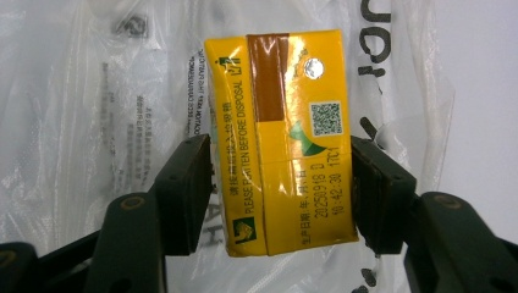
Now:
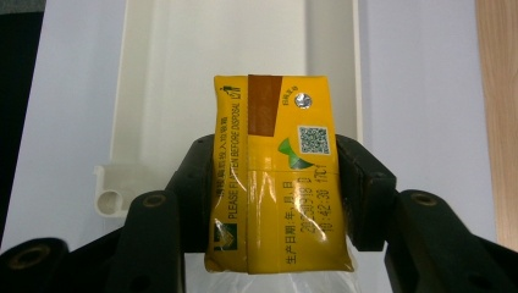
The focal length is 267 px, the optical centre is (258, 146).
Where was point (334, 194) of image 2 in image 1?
moved
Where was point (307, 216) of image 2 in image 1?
moved
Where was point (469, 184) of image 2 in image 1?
out of view
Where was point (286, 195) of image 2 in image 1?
moved
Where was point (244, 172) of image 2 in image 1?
moved
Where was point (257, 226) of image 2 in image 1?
moved
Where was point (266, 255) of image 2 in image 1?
moved
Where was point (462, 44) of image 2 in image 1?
out of view
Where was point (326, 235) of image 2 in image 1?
moved
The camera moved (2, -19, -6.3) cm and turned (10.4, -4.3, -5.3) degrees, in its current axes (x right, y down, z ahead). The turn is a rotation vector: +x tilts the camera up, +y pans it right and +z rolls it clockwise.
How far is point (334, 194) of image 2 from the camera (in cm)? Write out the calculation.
In image 1: it moved, so can't triangulate
Estimated depth ≈ 8.4 cm
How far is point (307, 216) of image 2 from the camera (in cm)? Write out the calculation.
In image 1: it moved, so can't triangulate
Estimated depth ≈ 8.1 cm
